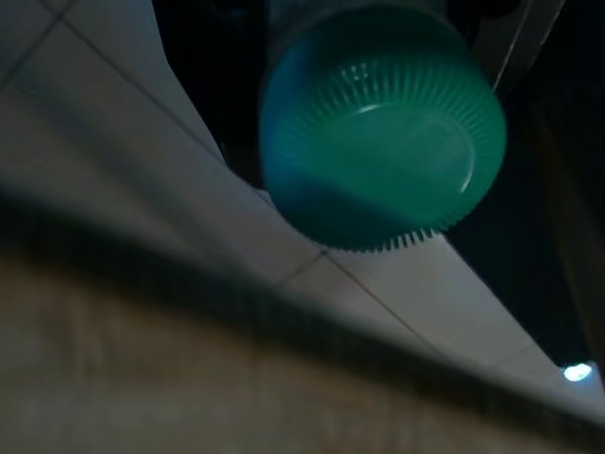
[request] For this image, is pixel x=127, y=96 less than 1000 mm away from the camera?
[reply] yep
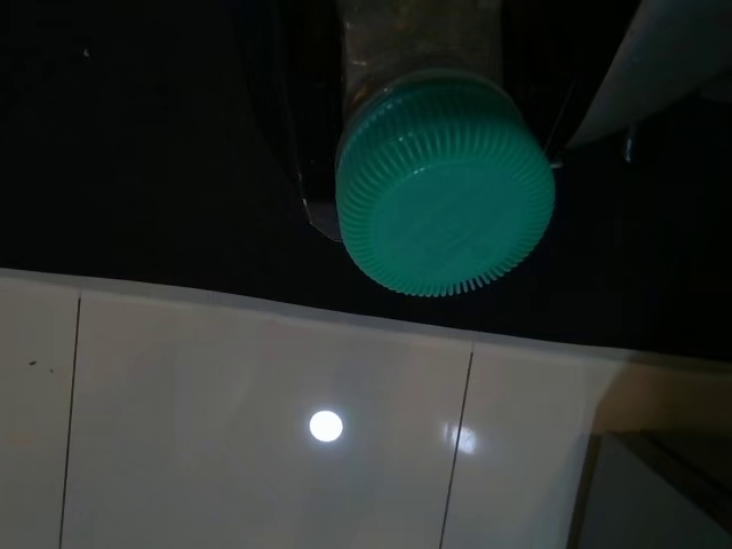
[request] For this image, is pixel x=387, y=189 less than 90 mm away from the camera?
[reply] yep
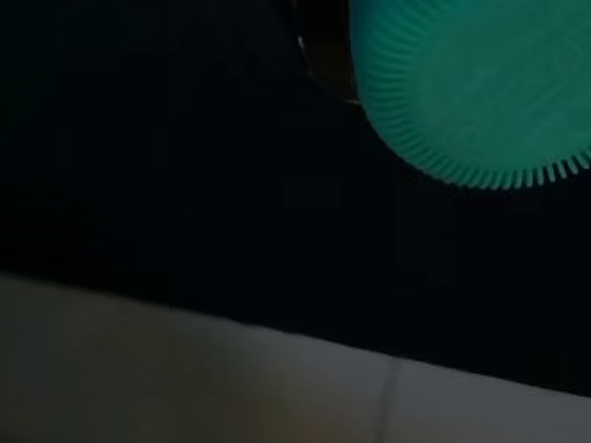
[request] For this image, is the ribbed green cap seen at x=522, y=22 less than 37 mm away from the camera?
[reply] nope
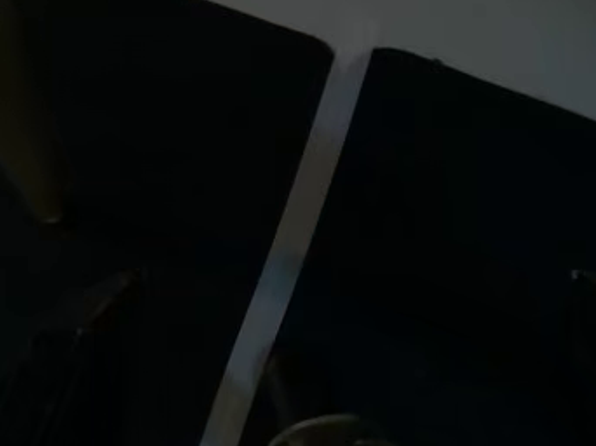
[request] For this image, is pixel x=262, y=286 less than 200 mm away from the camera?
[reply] nope
